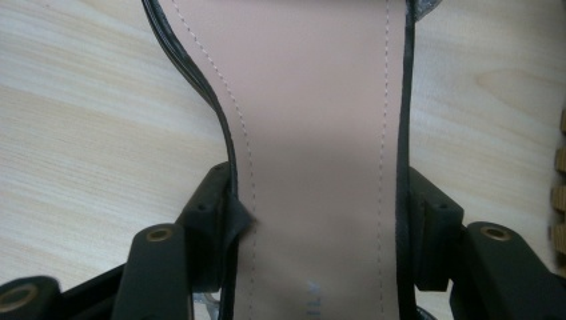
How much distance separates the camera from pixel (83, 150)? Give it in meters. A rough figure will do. 0.15
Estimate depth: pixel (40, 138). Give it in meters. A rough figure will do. 0.16
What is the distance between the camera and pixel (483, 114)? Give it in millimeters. 134
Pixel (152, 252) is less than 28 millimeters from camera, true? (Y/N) N
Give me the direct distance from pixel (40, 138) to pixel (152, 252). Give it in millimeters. 145
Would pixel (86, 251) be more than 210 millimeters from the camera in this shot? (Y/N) N
